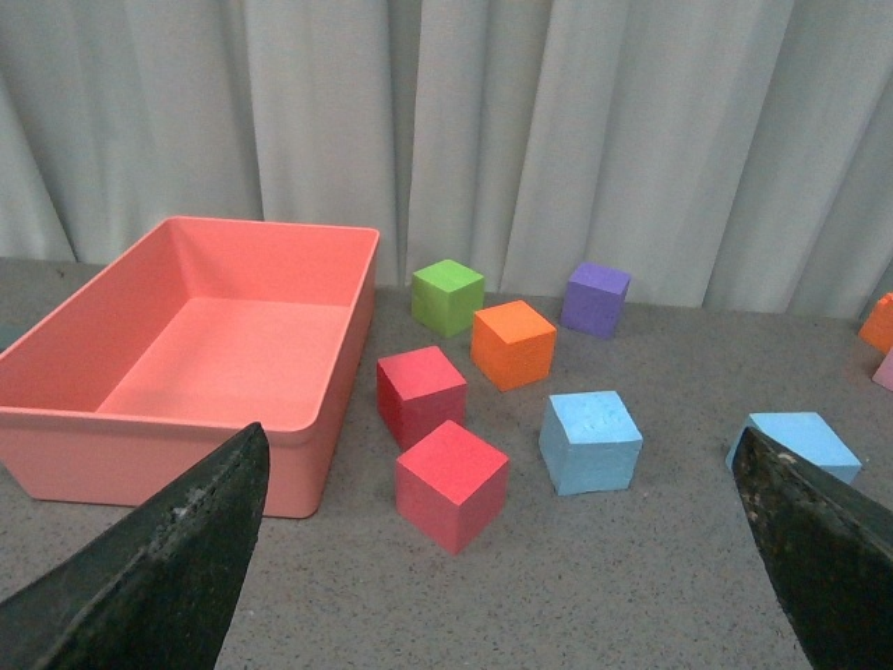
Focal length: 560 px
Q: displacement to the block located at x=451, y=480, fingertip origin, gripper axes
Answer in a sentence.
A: Travel 6 millimeters left, 207 millimeters down and 206 millimeters forward.
